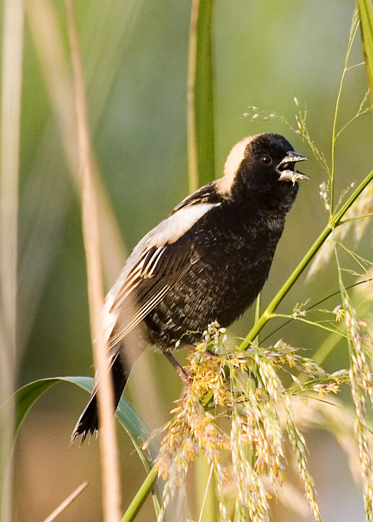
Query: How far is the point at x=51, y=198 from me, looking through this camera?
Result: It's about 35.9 centimeters away.
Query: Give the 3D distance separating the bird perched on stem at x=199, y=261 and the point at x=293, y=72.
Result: About 14.5 centimeters, straight-line.
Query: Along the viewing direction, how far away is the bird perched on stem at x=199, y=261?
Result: I'd estimate 39.8 centimeters.
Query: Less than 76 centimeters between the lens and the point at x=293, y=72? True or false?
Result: true
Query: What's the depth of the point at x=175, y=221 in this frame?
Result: It's 40.6 centimeters away.
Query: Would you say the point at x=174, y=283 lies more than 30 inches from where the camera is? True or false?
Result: false
